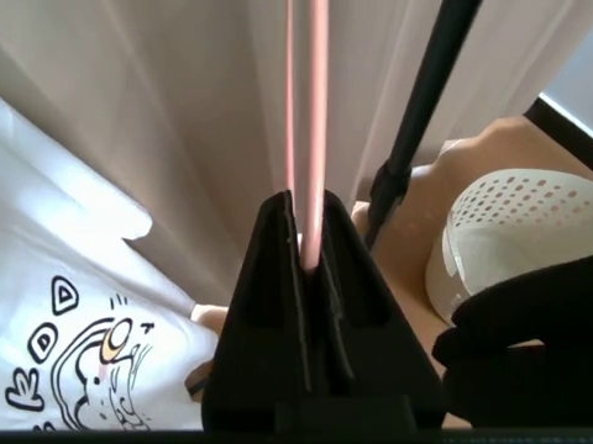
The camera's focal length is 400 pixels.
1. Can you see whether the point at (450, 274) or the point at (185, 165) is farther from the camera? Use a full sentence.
Between the point at (450, 274) and the point at (185, 165), the more distant from the lens is the point at (450, 274).
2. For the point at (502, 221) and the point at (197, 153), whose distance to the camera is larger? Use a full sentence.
Comparing the point at (502, 221) with the point at (197, 153), the object at greater depth is the point at (502, 221).
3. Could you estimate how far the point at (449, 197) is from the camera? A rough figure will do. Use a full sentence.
The camera is separated from the point at (449, 197) by 50 inches.
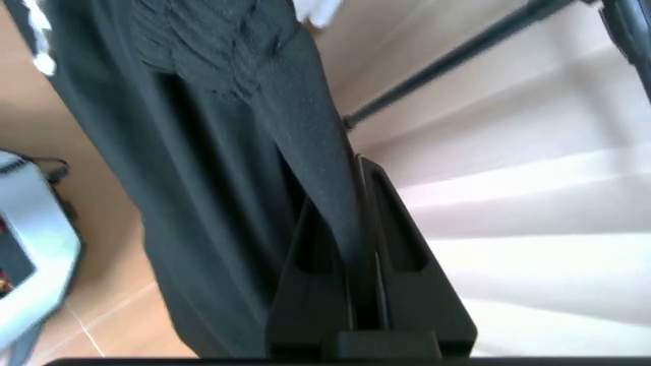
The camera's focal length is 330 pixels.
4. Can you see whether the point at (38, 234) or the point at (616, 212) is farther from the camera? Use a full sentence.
Between the point at (38, 234) and the point at (616, 212), the more distant from the lens is the point at (38, 234).
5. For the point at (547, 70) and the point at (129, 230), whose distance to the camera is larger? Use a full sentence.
Comparing the point at (547, 70) with the point at (129, 230), the object at greater depth is the point at (129, 230).
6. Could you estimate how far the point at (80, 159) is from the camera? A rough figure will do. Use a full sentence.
The camera is separated from the point at (80, 159) by 40 inches.
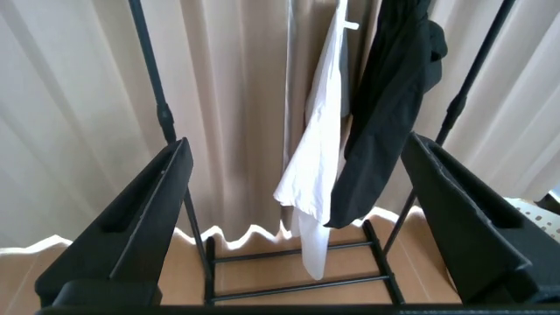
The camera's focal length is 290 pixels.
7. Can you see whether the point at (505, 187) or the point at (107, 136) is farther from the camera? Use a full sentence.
Between the point at (505, 187) and the point at (107, 136), the more distant from the lens is the point at (505, 187).
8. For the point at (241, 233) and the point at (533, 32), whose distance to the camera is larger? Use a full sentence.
Comparing the point at (241, 233) with the point at (533, 32), the object at greater depth is the point at (241, 233).
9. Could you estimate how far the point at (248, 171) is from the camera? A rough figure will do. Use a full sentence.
The camera is separated from the point at (248, 171) by 42 inches.
